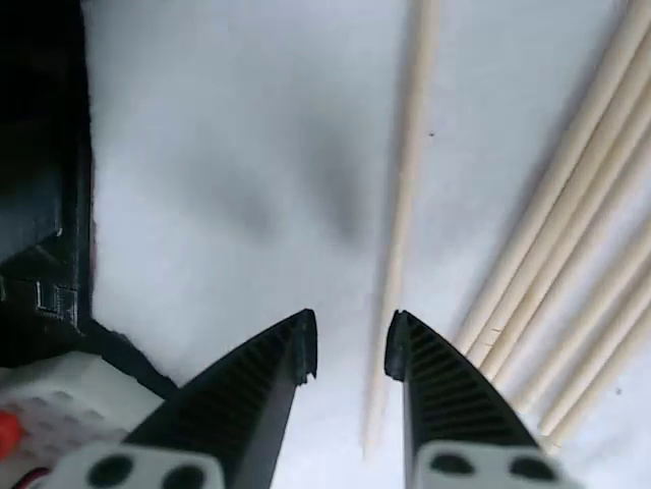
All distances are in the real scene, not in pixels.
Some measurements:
the spot at 142,375 / the spot at 488,227 distance: 5.4 inches
line length the spot at 130,147 to the spot at 634,138: 5.4 inches
the spot at 523,152 depth from viewpoint: 5.2 inches
the spot at 634,138 vs the spot at 59,415 nearer: the spot at 634,138
measured depth of the spot at 488,227: 5.6 inches
camera range to the spot at 130,147: 5.3 inches
